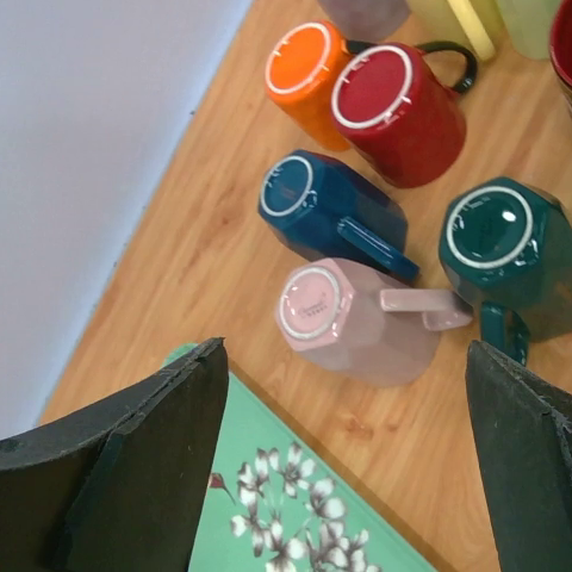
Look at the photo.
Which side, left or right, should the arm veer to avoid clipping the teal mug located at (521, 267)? left
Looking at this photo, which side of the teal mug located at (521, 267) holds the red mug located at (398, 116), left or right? left
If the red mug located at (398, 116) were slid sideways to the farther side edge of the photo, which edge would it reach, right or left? left
